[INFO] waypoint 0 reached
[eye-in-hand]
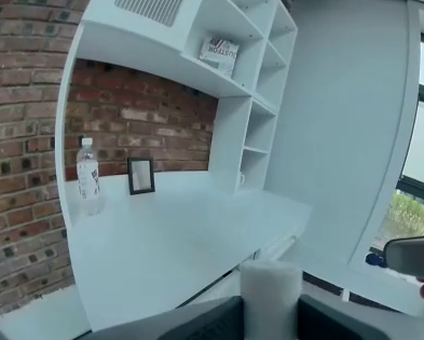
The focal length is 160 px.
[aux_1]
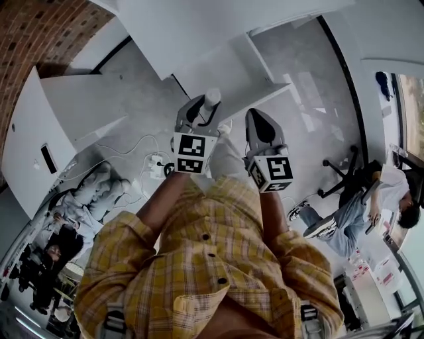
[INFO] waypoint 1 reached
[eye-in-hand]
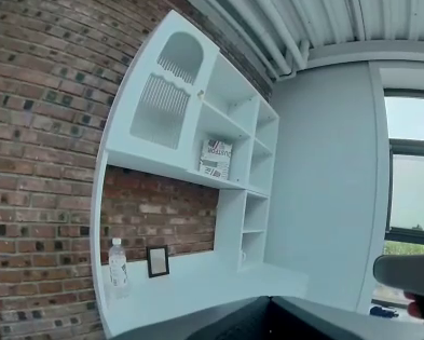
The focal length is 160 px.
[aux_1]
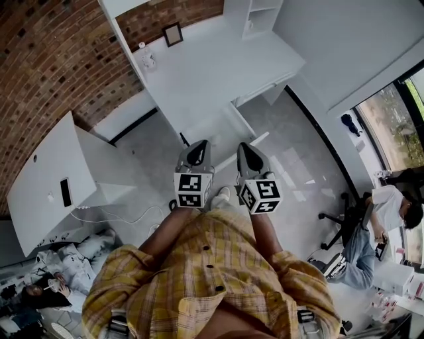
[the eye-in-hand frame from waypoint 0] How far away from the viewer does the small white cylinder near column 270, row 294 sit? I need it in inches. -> 2.9 in.
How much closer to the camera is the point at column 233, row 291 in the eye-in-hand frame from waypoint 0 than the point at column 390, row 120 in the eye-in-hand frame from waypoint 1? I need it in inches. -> 22.9 in.
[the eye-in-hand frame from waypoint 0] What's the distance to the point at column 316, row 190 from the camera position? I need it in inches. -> 39.0 in.
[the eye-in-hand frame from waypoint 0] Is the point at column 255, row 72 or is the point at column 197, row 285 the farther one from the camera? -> The point at column 255, row 72.
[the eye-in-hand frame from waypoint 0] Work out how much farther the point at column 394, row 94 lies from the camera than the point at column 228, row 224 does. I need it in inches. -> 4.8 in.
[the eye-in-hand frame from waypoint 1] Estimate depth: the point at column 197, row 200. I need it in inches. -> 41.5 in.
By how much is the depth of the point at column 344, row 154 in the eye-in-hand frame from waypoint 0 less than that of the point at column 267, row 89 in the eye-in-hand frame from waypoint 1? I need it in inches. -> 32.5 in.
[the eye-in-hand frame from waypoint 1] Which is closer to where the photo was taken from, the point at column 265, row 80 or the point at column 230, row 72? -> The point at column 230, row 72.
